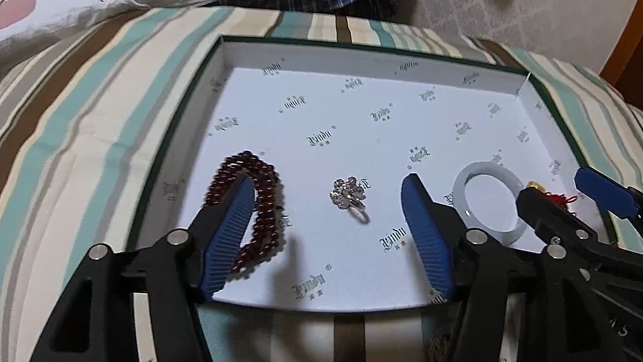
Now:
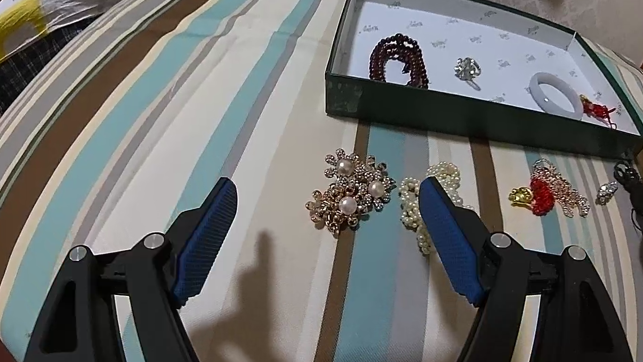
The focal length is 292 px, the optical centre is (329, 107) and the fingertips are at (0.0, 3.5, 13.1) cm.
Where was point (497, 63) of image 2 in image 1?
[408, 157]
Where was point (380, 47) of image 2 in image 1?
[223, 171]
